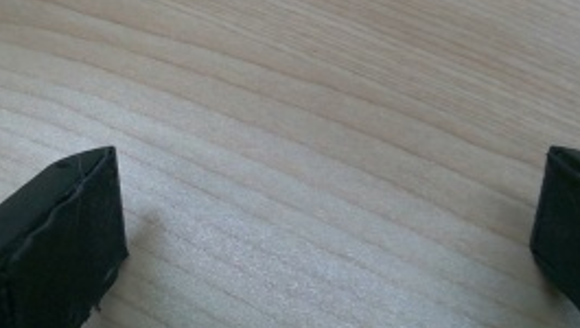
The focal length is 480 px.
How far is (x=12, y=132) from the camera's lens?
11.2 cm

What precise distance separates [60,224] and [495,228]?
0.08 meters

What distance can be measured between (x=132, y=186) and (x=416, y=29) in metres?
0.08

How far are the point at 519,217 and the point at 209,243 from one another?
66 millimetres

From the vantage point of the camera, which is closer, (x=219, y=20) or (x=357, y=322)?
(x=357, y=322)

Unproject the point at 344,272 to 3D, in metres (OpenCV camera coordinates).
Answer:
(0.011, 0.022, 0.098)

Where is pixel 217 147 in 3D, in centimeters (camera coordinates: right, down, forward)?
(-1.7, -0.4, 11.0)

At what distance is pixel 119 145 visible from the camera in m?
0.11

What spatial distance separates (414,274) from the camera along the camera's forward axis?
98 mm

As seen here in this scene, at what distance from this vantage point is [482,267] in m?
0.10

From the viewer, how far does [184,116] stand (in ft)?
0.37

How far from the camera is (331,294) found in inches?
3.78

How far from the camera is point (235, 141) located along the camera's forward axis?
11.1cm

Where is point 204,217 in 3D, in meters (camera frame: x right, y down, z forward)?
(-0.018, 0.011, 0.103)

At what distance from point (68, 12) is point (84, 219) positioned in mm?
82

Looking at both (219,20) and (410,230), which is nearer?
(410,230)

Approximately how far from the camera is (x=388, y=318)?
94 millimetres

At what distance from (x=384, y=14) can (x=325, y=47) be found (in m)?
0.02

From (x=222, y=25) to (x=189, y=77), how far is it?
19 millimetres

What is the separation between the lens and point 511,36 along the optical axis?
12.4 cm

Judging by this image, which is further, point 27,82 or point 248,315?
point 27,82
